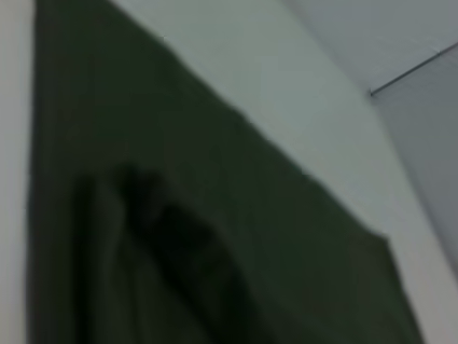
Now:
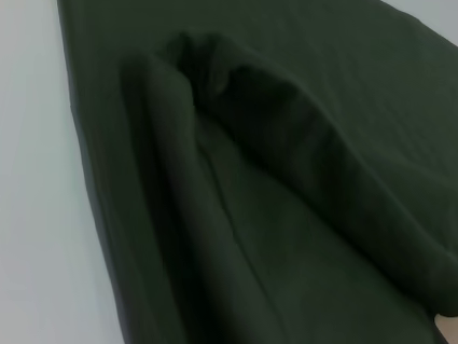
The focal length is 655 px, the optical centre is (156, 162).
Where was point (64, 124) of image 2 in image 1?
[14, 222]
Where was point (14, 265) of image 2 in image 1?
out of view
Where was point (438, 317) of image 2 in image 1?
out of view
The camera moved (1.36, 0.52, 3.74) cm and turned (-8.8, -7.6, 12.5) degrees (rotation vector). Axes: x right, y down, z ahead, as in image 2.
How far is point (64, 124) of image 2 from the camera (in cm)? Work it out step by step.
Same point in image 1: (14, 222)
Lens distortion: small
With the camera's turn undone = (14, 222) rotated by (8.8, 7.6, -12.5) degrees = (108, 141)
Disparity in x = 108 - 64 = 44 px
Pixels from centre = 108 - 156 = -48 px
Depth = (focal length * move right - pixels from centre * move ahead) / disparity = (655 * 1.36 - (-48) * 3.74) / 44 = (890.8 - (-179.52)) / 44 = 1070.32 / 44 = 24.3 cm
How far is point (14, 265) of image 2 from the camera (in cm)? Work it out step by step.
Same point in image 1: out of view, so can't triangulate
Depth: about 19.0 cm
